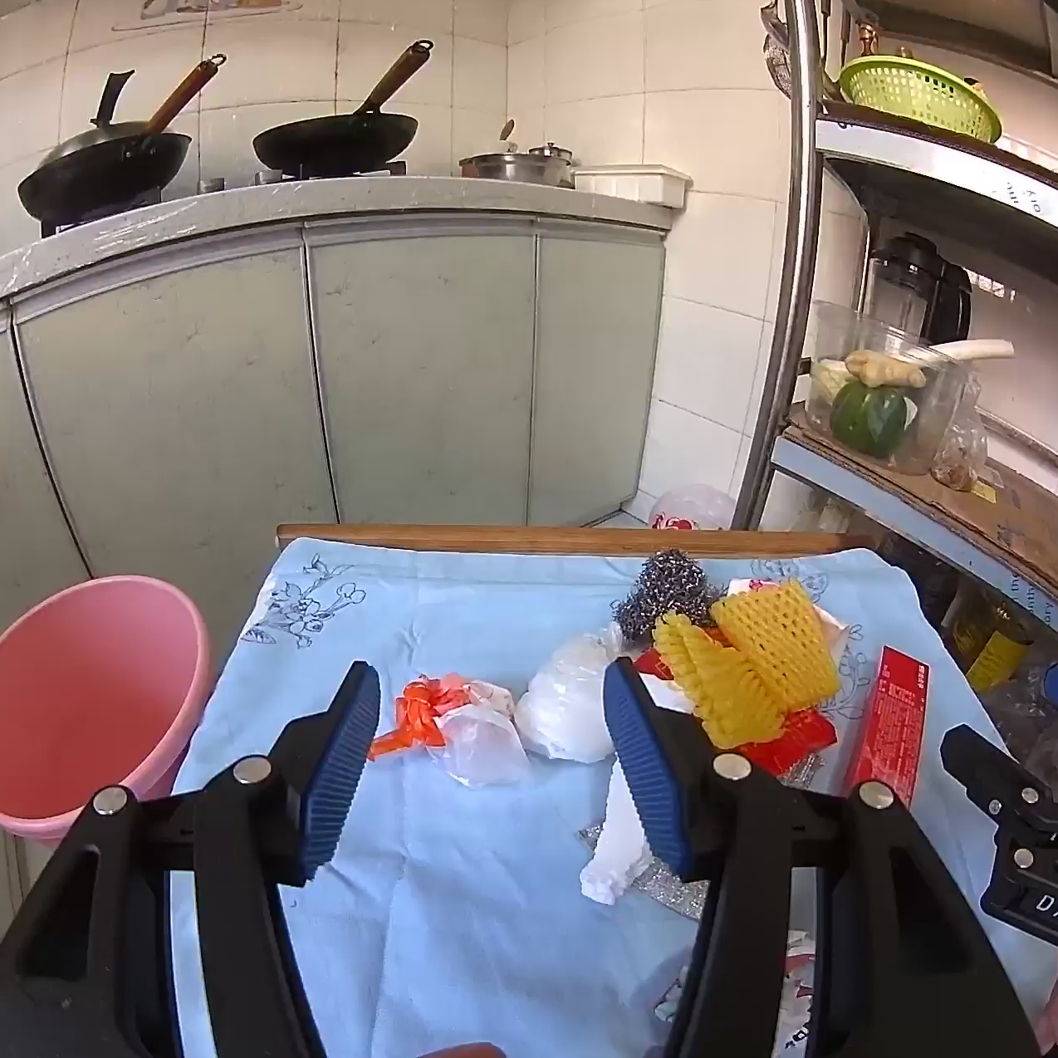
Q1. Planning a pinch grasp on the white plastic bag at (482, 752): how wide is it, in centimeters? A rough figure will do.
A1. 3 cm

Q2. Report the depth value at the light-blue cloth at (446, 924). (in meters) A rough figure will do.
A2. 0.17 m

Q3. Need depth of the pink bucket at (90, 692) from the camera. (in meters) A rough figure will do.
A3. 0.33 m

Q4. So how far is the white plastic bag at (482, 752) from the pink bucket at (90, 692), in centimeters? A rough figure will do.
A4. 37 cm

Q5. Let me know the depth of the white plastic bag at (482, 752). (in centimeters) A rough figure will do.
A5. 21 cm

